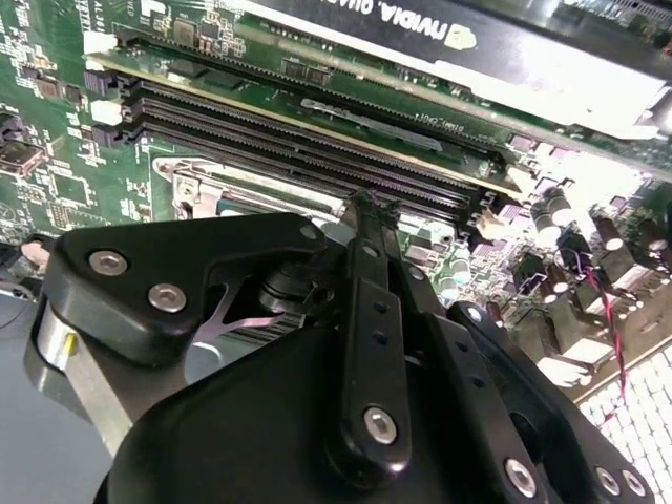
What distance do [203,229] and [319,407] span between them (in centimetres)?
4.7

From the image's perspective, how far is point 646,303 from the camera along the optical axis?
171 millimetres

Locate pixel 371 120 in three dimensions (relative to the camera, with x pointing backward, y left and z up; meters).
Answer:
(-0.139, -0.012, 0.043)

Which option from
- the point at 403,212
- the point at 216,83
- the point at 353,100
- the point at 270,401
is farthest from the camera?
the point at 403,212

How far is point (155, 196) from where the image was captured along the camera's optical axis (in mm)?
189

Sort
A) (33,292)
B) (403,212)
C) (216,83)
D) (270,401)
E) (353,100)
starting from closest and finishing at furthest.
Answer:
(270,401) → (216,83) → (353,100) → (403,212) → (33,292)

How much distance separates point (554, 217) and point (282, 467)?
0.144m

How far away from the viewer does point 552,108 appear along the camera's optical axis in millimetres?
72

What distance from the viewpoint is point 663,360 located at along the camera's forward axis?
159 mm

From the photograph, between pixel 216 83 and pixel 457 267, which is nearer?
pixel 216 83

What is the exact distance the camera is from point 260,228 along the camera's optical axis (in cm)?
10.4

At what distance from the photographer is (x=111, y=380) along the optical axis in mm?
67

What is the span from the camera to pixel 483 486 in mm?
63

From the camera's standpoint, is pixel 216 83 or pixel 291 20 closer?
pixel 291 20

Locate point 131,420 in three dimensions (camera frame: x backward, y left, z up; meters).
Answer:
(-0.063, 0.031, -0.026)

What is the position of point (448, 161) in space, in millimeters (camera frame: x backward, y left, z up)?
(-130, -36, 28)

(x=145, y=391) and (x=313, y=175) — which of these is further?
(x=313, y=175)

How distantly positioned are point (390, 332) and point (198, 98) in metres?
0.113

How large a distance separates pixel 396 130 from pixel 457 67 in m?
0.068

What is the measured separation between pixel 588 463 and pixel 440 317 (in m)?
0.040

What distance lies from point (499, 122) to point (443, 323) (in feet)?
0.153

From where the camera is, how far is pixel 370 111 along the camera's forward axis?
0.144m

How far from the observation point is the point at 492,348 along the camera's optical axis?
108 millimetres
